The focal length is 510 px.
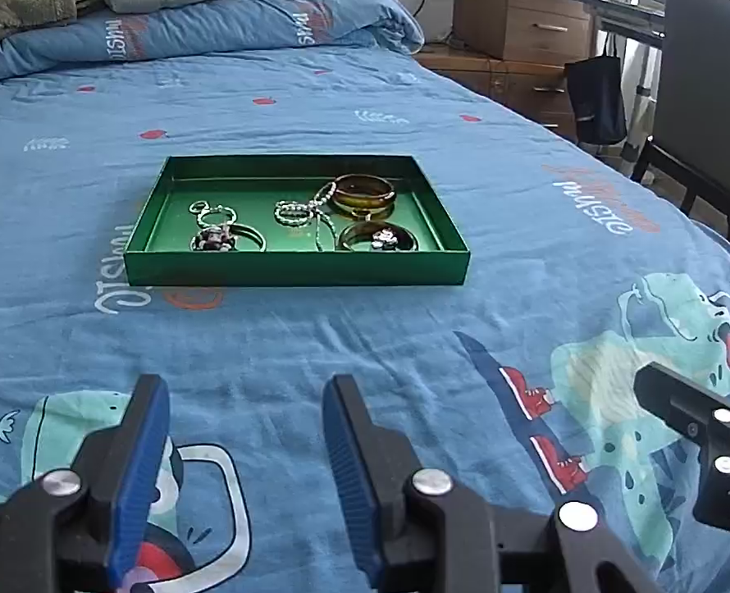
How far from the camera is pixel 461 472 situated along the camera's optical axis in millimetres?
306

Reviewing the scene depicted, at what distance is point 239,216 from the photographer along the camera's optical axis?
512 mm

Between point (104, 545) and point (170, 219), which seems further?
point (170, 219)

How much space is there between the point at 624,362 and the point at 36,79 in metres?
1.428

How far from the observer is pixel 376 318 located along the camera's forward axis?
406 millimetres

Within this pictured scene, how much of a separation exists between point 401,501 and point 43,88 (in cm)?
128.4

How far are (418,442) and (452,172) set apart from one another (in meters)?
0.439

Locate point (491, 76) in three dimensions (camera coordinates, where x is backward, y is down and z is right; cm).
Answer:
(-178.4, -82.2, 52.6)

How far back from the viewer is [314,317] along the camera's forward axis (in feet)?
1.313

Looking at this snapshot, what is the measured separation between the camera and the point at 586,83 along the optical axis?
1.734m

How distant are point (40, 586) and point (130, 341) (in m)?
0.333

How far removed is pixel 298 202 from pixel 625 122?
1.817 meters

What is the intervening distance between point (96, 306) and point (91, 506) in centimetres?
35.3

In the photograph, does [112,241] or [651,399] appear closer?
[651,399]

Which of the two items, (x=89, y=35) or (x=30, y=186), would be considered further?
(x=89, y=35)

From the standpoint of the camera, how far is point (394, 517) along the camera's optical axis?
0.261 feet

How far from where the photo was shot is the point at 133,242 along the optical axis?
40.9cm

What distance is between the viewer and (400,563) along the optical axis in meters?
0.073

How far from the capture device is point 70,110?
80.7 cm

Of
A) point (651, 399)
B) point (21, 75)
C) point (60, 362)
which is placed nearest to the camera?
point (651, 399)

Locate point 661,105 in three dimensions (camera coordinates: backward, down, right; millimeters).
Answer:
(-1109, -467, 823)

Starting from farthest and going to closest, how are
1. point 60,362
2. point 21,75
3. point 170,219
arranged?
1. point 21,75
2. point 170,219
3. point 60,362

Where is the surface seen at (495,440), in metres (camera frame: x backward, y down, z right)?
(-0.327, 0.097, 0.091)
